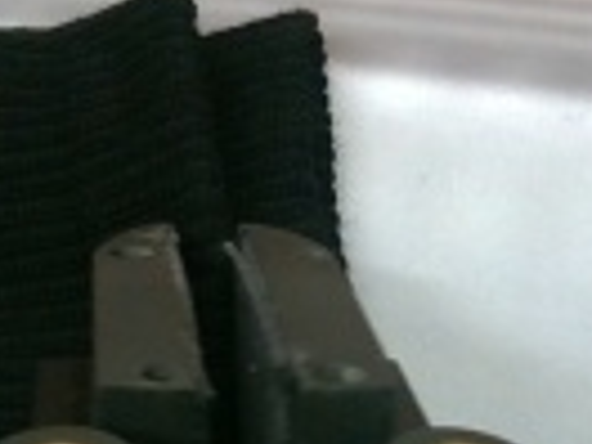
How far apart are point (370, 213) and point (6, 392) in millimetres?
52

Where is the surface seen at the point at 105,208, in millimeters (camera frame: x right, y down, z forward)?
(-22, -2, 110)

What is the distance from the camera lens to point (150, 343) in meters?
0.079

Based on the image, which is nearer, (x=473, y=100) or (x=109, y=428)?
(x=109, y=428)

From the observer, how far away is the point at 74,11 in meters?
0.154

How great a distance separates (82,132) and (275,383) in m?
0.053

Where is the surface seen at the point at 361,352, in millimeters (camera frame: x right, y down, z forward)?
(5, 10, 79)

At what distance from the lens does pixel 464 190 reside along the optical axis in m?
0.133

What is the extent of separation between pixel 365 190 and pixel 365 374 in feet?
0.178

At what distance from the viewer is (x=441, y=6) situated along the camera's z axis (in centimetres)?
15.2

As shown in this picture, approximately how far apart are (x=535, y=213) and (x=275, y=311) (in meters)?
0.056

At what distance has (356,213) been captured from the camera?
0.124 meters

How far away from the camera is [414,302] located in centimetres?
12.3

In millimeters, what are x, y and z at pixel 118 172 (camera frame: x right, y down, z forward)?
(-21, -6, 112)

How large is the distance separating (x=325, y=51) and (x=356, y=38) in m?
0.013

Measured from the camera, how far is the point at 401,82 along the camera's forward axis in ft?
0.470

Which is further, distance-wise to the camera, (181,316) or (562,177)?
(562,177)

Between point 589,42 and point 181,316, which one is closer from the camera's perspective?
point 181,316

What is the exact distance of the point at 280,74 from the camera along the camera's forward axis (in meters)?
0.123

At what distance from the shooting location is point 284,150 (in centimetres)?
11.5
